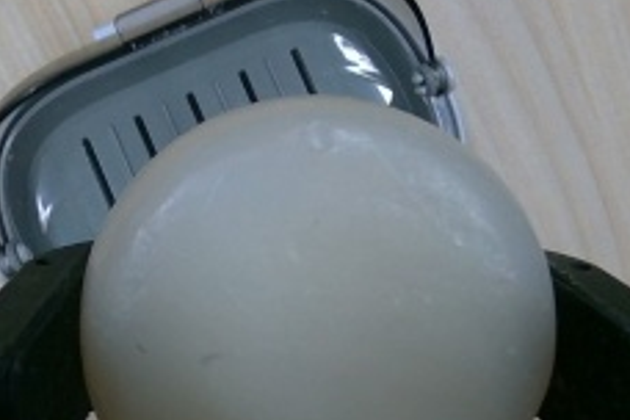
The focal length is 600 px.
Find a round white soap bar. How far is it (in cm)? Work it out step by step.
Position in the image: (319, 324)
Opposite edges: (84, 327), (554, 327)
Size in the image = 554 - 84 = 470 px
Actual size ~ 6.4 cm
Distance from the camera = focal length * actual size / size in the image = 600 * 6.4 / 470 = 8.2 cm
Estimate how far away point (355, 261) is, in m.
0.075
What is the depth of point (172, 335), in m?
0.078
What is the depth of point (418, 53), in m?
0.182
